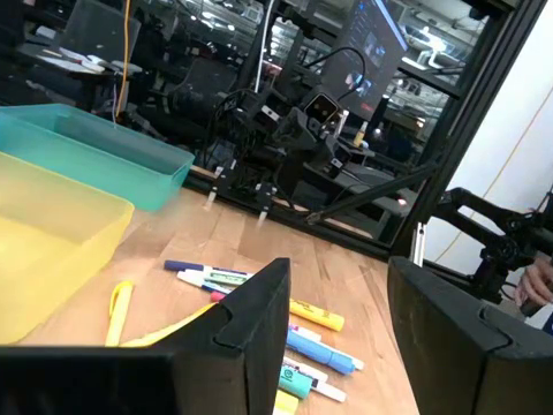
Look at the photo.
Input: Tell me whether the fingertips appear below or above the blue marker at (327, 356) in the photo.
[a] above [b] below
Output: [a] above
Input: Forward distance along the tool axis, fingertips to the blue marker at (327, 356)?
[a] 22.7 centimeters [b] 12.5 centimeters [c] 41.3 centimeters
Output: [a] 22.7 centimeters
